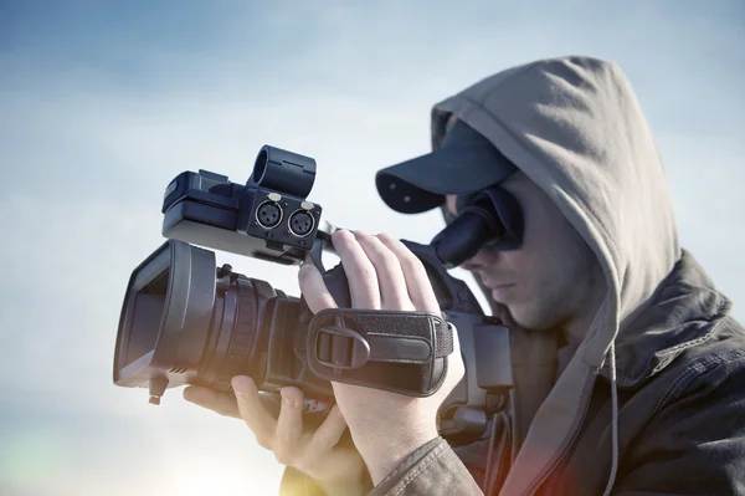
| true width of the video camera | 7.5 in. |
